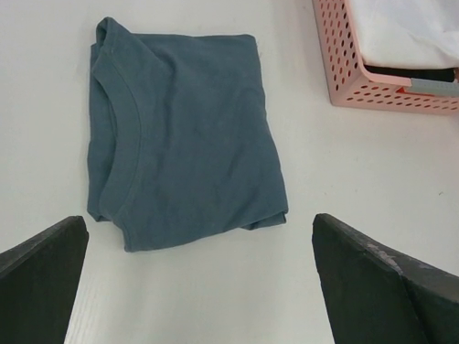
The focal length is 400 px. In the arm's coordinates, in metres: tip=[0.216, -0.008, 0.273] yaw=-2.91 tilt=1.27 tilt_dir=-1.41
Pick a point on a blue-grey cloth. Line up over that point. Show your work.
Blue-grey cloth: pixel (185, 166)
Going straight down, the gripper lands at: (149, 290)
Gap right in the image: about 0.031 m
Gap up in the image: about 0.123 m
Image right, in the arm's axes = (cos(yaw), sin(yaw)) = (cos(-2.91), sin(-2.91)) = (-0.973, -0.230)
Image up, in the arm's axes = (-sin(yaw), cos(yaw)) = (0.230, -0.973)
Move = gap right * image right + gap up * image up = 0.031 * (-0.973, -0.230) + 0.123 * (0.230, -0.973) = (-0.002, -0.127) m
New position = tip + move = (0.216, -0.008) + (-0.002, -0.127) = (0.214, -0.135) m
Distance to move = sqrt((-0.002)^2 + (-0.127)^2) = 0.127 m
Lined up before the move (within 0.02 m)? 0.127 >= 0.02, so no
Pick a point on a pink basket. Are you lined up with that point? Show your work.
Pink basket: pixel (363, 89)
Going straight down, the gripper lands at: (149, 290)
Gap right in the image: about 0.246 m
Gap up in the image: about 0.232 m
Image right, in the arm's axes = (cos(yaw), sin(yaw)) = (cos(-2.91), sin(-2.91)) = (-0.973, -0.230)
Image up, in the arm's axes = (-sin(yaw), cos(yaw)) = (0.230, -0.973)
Move = gap right * image right + gap up * image up = 0.246 * (-0.973, -0.230) + 0.232 * (0.230, -0.973) = (-0.186, -0.282) m
New position = tip + move = (0.216, -0.008) + (-0.186, -0.282) = (0.030, -0.290) m
Distance to move = sqrt((-0.186)^2 + (-0.282)^2) = 0.338 m
Lined up (within 0.02 m)? 0.338 >= 0.02, so no
